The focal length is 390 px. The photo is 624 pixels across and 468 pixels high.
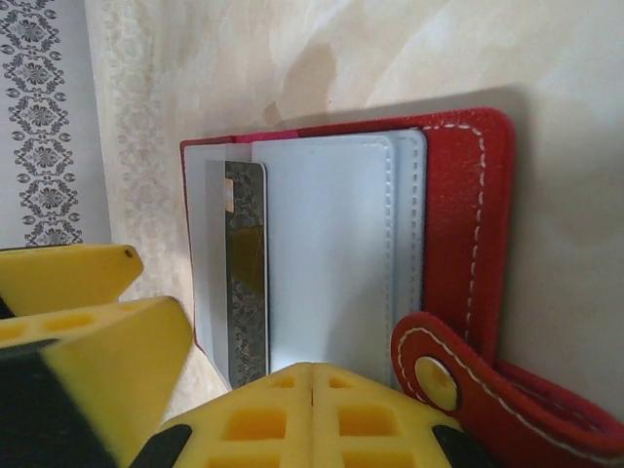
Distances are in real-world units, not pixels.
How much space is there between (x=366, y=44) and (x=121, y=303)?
8.7 centimetres

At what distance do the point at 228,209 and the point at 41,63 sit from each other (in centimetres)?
60.0

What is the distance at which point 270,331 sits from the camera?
0.12 metres

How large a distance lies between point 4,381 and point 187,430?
35 mm

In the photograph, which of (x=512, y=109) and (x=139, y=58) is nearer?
(x=512, y=109)

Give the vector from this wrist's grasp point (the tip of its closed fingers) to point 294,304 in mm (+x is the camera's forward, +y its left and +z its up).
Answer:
(12, 5, 17)

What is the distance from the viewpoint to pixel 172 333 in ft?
0.33

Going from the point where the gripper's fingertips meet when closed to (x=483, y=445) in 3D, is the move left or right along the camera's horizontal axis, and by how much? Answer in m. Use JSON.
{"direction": "right", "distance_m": 0.027}

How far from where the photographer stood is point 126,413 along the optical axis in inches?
3.17

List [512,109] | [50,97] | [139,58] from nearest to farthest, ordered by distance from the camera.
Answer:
[512,109]
[139,58]
[50,97]

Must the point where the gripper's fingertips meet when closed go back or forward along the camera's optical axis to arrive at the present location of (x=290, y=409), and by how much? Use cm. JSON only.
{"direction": "back", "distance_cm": 2.4}

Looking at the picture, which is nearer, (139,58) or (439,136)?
(439,136)

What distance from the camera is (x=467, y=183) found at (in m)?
0.06

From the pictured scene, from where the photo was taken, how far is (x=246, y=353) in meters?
0.13

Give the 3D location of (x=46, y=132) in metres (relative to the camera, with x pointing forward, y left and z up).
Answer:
(0.552, 0.387, 0.154)

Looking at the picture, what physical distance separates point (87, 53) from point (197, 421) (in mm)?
679

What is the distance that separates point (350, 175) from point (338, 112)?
0.02m

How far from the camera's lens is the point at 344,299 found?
8.9 cm

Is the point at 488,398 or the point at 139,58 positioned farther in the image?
the point at 139,58

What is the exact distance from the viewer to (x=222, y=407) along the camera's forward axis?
0.07 m

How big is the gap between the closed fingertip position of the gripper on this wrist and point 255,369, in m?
0.04

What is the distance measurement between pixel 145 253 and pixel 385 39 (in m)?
0.31

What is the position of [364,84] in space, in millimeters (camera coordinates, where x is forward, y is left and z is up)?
(87, -12, 35)

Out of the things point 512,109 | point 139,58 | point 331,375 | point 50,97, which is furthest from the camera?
point 50,97

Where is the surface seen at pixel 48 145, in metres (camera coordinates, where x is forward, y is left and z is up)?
(0.553, 0.384, 0.135)

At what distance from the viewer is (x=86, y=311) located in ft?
0.30

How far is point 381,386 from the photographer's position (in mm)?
77
